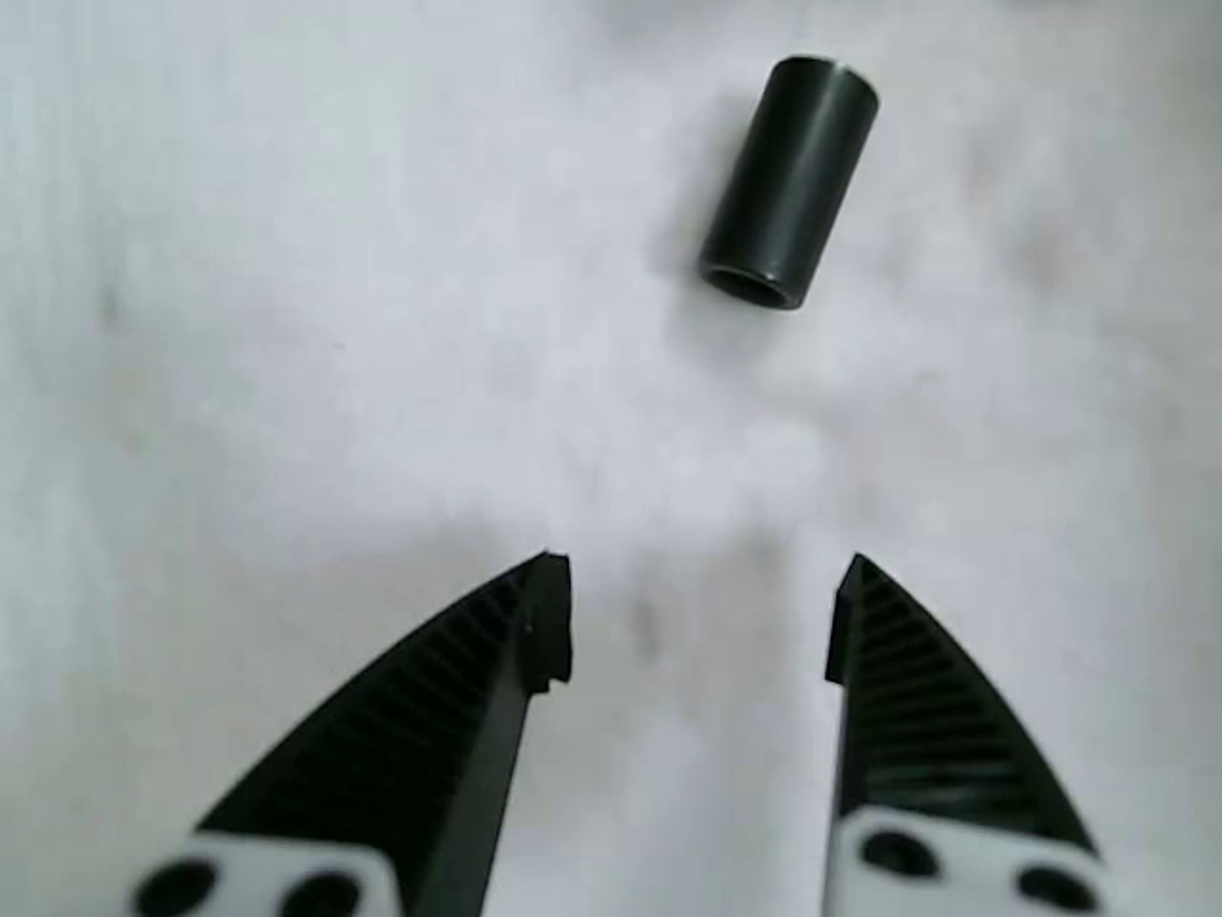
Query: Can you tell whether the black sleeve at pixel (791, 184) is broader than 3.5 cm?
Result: no
